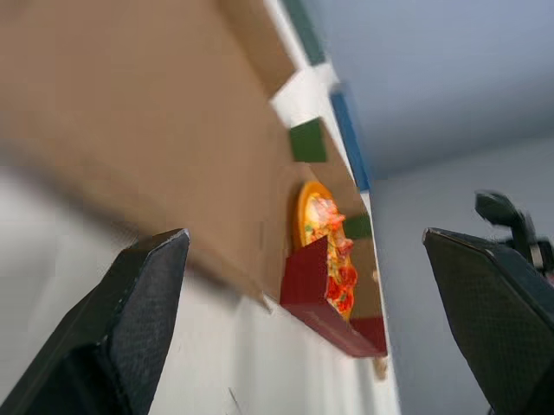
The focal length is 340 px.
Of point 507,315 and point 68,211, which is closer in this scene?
point 507,315

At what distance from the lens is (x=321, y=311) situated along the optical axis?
0.269 m

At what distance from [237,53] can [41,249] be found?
239mm

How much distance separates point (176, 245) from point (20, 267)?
0.049 metres

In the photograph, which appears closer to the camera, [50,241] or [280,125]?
[50,241]

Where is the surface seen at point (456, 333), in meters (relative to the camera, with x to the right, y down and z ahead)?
(0.045, 0.032, 0.085)

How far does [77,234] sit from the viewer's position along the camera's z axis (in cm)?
11.6

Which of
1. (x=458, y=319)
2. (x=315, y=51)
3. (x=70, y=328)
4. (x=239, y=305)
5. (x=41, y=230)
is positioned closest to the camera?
(x=70, y=328)

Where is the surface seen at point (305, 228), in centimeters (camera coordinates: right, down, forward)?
(2.5, 2.0, 31.5)

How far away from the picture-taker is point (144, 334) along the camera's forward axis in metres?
0.068

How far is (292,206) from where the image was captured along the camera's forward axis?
0.330 meters

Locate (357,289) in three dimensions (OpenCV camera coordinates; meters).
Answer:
(0.099, 0.104, 0.433)

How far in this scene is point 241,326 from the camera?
0.199 m

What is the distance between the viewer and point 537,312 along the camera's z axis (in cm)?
5.9

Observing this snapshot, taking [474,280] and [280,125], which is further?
[280,125]

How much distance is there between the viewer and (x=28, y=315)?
9.7 cm

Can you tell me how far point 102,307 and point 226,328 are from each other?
0.434ft

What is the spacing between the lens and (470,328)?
77mm

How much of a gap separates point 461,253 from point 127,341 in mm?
75

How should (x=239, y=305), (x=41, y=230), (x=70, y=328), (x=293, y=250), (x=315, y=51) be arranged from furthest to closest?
(x=315, y=51), (x=293, y=250), (x=239, y=305), (x=41, y=230), (x=70, y=328)

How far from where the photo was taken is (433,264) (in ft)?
0.319

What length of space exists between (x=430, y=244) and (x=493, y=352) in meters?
0.034
